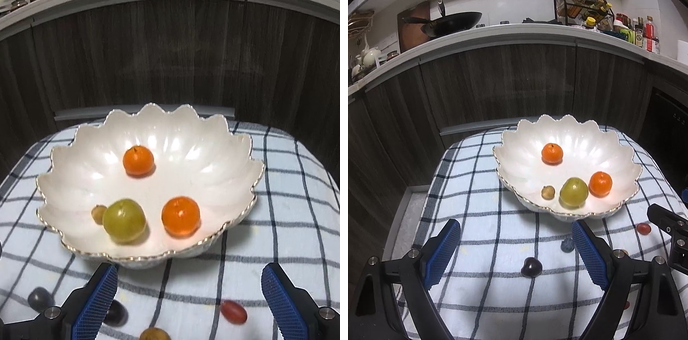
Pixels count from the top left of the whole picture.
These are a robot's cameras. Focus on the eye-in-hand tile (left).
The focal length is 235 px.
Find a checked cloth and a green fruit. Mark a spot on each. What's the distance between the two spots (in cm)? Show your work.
Checked cloth: at (300, 243), depth ≈ 26.3 cm
Green fruit: at (124, 220), depth ≈ 23.9 cm
Offset across the image ≈ 20.7 cm
Depth offset = 26.3 − 23.9 = 2.4 cm
Straight-line distance = √(offset across the image² + depth offset²) = √(20.7² + 2.4²) = 20.8 cm
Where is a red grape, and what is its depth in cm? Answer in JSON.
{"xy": [233, 311], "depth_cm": 20.1}
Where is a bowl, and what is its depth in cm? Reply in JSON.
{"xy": [60, 182], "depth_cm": 28.5}
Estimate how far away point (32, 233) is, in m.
0.274
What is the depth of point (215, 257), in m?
0.259
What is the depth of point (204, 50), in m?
0.496
